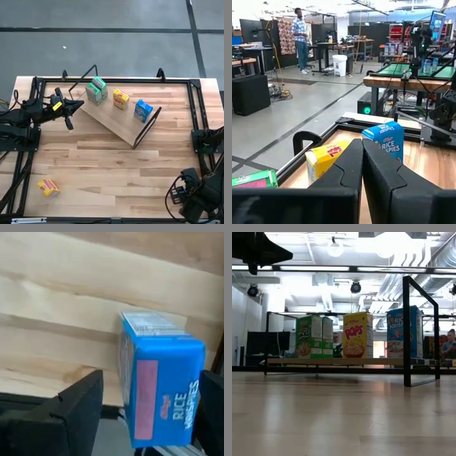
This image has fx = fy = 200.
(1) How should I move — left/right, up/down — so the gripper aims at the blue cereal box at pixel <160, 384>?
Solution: Right: 0 centimetres, then down: 1 centimetre
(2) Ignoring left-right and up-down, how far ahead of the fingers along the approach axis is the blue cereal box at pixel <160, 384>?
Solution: 1 centimetre
